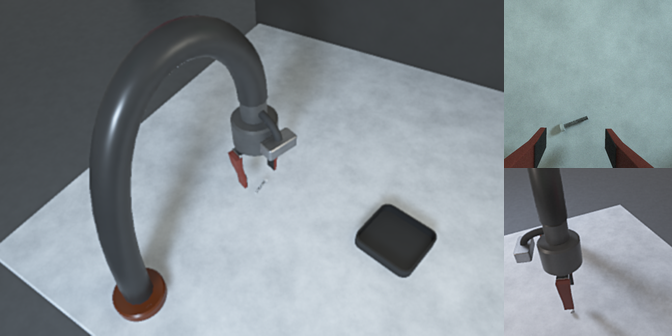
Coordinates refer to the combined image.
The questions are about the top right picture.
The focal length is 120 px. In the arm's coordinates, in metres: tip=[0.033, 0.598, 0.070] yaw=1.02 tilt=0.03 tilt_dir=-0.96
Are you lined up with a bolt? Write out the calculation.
Bolt: pixel (572, 123)
Going straight down, the gripper lands at: (576, 123)
Gap right in the image ≈ -0.006 m
Gap up in the image ≈ 0.004 m
Image right, in the arm's axes = (cos(yaw), sin(yaw)) = (cos(1.02), sin(1.02)) = (0.523, 0.852)
Image up, in the arm's axes = (-sin(yaw), cos(yaw)) = (-0.852, 0.523)
Move = gap right · image right + gap up · image up = -0.006 · (0.523, 0.852) + 0.004 · (-0.852, 0.523) = (-0.007, -0.003) m
Target = tip + move = (0.033, 0.598) + (-0.007, -0.003) = (0.026, 0.595) m
Length of the move = √((-0.007)² + (-0.003)²) = 0.008 m
Lined up (within 0.02 m)? 0.008 < 0.02, so yes
